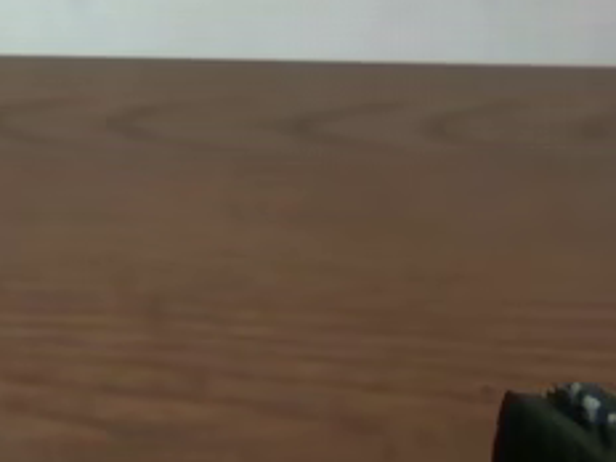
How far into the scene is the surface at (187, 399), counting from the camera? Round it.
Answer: approximately 35 cm
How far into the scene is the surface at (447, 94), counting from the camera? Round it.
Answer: approximately 63 cm
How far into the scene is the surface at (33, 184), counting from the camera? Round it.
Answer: approximately 45 cm
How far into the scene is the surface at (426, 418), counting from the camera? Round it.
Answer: approximately 36 cm
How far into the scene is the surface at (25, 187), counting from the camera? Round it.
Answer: approximately 45 cm
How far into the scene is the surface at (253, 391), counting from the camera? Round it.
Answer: approximately 36 cm
